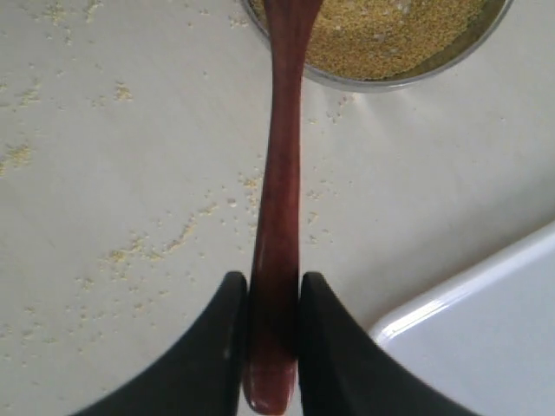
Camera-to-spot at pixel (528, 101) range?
Its depth is about 27.0 centimetres.
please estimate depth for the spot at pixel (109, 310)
I'd say 26.7 centimetres.
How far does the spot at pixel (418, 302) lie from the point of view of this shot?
Roughly 26.7 centimetres.
